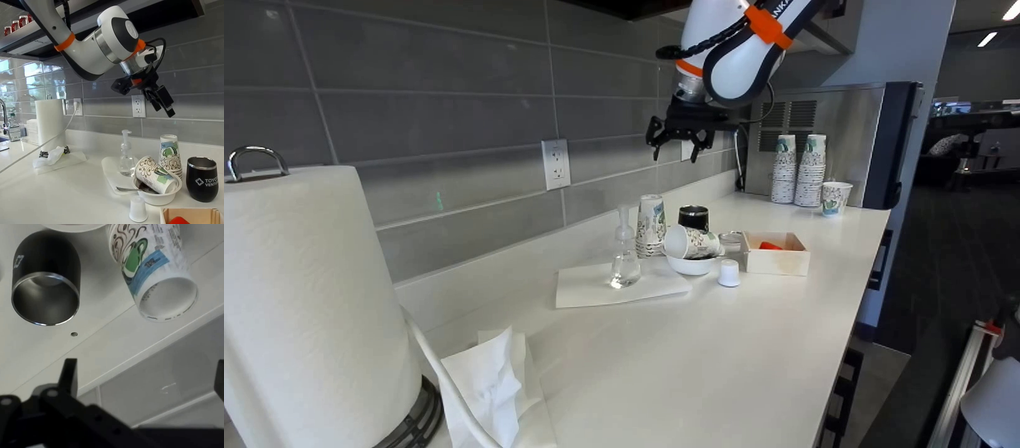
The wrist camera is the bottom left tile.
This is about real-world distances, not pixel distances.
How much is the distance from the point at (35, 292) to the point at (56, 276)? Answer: ~7.3 cm
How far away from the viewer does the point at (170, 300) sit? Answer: 29.4 cm or so.
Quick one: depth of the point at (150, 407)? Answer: It's 43.3 cm away.
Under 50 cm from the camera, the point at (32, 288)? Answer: Yes.
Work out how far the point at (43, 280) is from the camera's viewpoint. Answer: Around 35.5 cm.
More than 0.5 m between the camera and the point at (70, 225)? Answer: No.
